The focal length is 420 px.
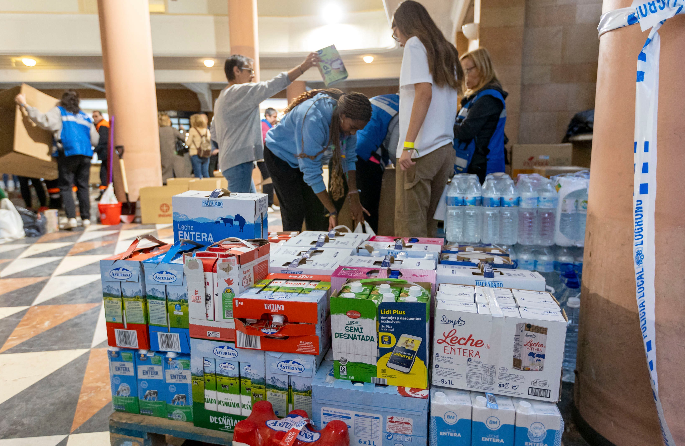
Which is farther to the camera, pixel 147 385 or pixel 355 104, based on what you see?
pixel 355 104

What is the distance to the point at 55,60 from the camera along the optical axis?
960 cm

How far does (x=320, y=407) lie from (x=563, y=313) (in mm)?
714

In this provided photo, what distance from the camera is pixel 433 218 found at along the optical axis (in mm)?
2563

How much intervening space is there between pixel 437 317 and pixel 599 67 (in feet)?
3.38

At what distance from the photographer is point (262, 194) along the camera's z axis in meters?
1.70

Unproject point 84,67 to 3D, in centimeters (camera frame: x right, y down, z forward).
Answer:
(-599, -360, 972)

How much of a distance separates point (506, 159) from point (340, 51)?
21.9ft

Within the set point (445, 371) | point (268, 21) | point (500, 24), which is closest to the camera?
point (445, 371)

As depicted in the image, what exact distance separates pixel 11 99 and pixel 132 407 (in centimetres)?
514

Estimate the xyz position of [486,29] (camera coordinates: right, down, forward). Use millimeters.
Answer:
(1642, -2204, 4764)

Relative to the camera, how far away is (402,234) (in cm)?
224

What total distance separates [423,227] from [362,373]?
3.94 ft

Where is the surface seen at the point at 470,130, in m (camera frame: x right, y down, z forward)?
(0.84, -0.61, 2.76)

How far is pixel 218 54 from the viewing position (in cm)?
937

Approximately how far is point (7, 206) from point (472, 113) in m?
5.15

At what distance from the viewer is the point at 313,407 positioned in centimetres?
121

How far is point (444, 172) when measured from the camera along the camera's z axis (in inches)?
91.4

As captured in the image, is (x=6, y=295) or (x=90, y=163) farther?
(x=90, y=163)

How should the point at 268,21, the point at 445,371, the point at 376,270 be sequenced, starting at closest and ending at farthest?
1. the point at 445,371
2. the point at 376,270
3. the point at 268,21

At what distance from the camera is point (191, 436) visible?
1378 mm

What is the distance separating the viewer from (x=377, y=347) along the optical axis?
1166mm

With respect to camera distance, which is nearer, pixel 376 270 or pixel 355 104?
pixel 376 270
